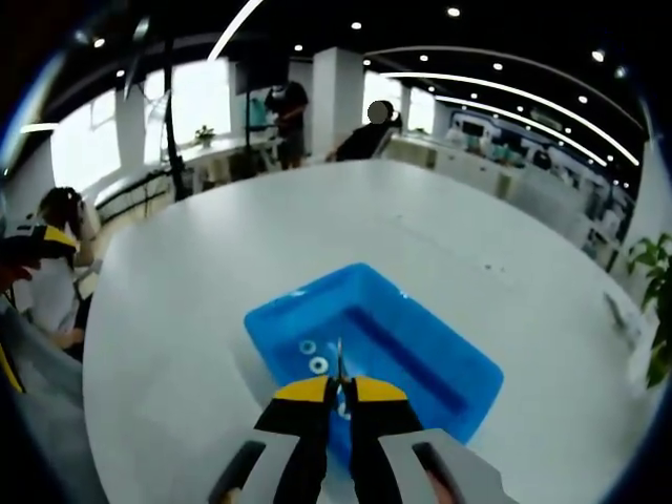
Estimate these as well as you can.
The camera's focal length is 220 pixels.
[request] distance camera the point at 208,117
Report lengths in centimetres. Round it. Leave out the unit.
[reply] 255
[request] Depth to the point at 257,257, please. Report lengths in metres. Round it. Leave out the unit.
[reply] 0.31
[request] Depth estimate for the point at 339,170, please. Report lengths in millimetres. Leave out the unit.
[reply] 733
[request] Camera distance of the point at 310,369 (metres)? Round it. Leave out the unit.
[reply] 0.18
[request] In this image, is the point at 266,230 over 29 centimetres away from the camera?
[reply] Yes.
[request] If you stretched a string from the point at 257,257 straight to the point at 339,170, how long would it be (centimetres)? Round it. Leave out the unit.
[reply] 55
